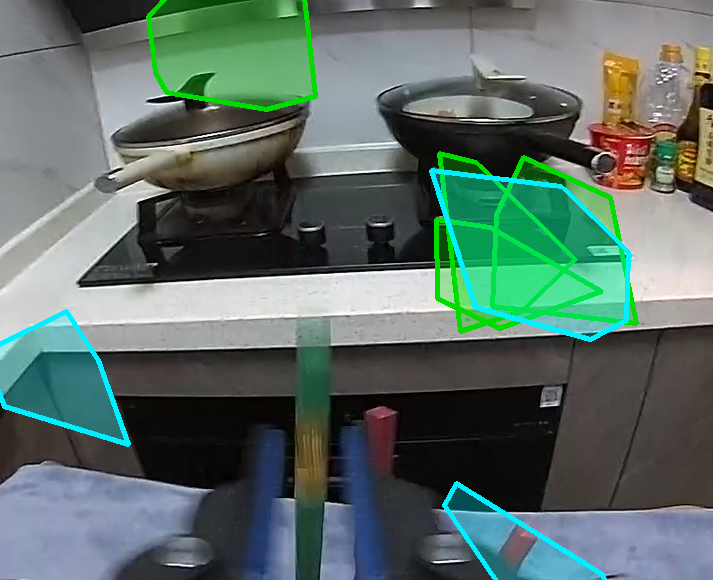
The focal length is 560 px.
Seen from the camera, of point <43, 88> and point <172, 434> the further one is point <43, 88>.
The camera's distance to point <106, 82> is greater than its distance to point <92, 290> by 34.5 centimetres.
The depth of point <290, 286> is 68.2 centimetres.
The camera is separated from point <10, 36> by 74.8 centimetres.
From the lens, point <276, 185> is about 91.3 centimetres away.
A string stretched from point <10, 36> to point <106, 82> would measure 31.8 centimetres.
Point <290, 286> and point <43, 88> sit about 64.5 centimetres from each other.
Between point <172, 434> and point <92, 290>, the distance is 23.2 centimetres.
